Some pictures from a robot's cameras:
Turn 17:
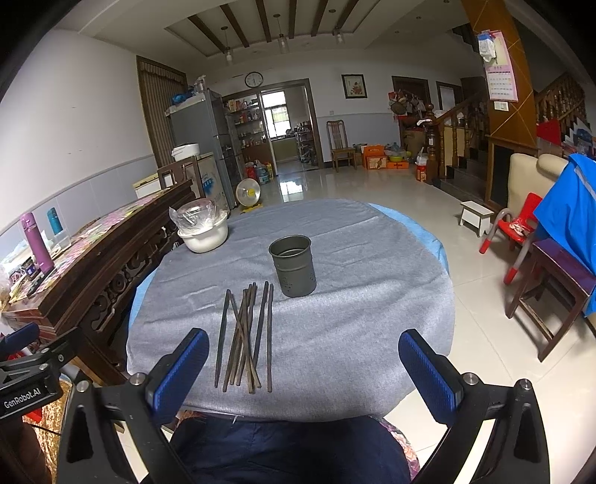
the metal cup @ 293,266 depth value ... 41 centimetres
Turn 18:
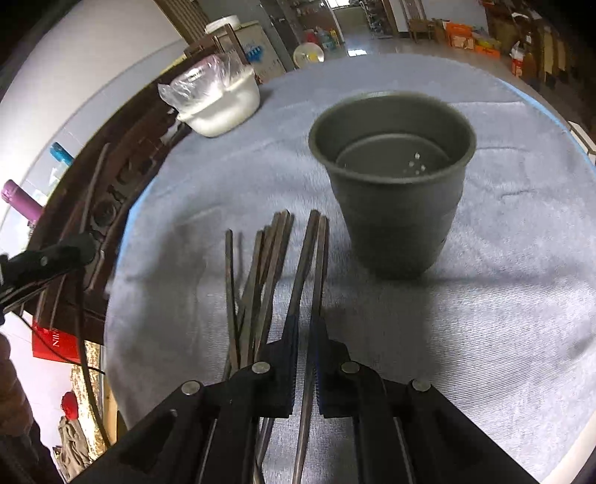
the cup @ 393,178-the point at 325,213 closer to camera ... the cup @ 393,178
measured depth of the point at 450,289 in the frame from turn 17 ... 38 centimetres
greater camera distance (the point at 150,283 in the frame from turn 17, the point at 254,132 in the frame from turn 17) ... the point at 254,132 in the frame from turn 17
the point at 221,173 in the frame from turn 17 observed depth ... 271 centimetres
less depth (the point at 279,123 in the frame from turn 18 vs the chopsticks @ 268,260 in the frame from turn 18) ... the chopsticks @ 268,260 in the frame from turn 18
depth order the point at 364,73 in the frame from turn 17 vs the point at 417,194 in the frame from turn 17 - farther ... the point at 364,73 in the frame from turn 17
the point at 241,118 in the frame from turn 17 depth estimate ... 388 centimetres
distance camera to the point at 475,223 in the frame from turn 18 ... 14 centimetres
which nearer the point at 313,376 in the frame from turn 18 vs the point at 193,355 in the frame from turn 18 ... the point at 313,376 in the frame from turn 18
